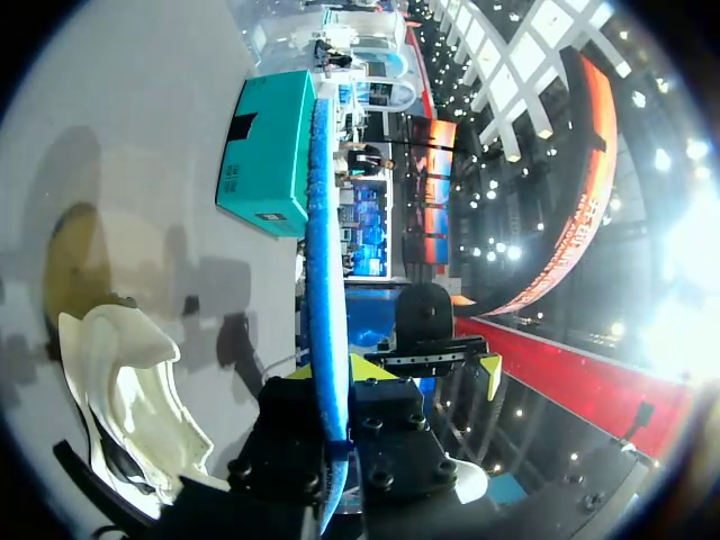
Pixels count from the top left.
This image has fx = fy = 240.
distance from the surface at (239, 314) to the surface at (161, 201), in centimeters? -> 30.2
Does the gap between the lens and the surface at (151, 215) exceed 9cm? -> yes
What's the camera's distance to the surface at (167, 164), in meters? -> 0.213
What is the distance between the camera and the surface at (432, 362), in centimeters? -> 22.8
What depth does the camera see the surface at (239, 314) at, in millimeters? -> 460
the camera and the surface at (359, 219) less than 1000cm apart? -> yes
